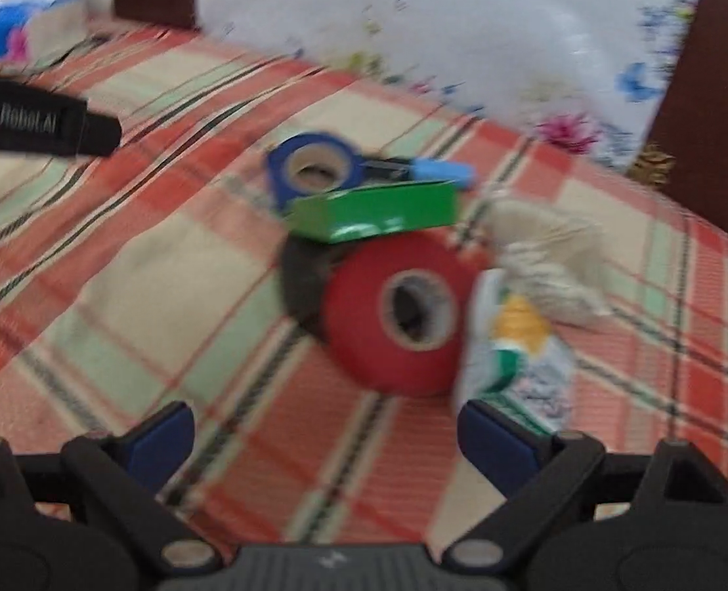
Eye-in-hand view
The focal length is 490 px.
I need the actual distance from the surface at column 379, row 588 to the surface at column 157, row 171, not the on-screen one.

~0.294 m.

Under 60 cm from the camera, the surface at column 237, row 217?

Yes.

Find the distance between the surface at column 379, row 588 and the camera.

~0.051 m.

